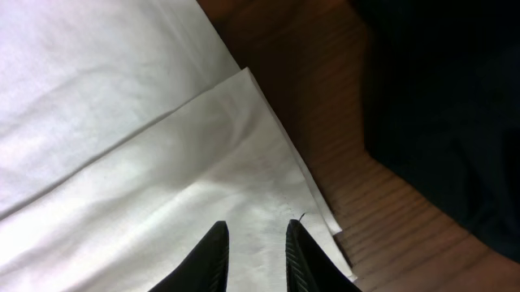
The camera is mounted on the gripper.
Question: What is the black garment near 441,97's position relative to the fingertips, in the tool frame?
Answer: 76 millimeters to the right, then 44 millimeters up, then 36 millimeters forward.

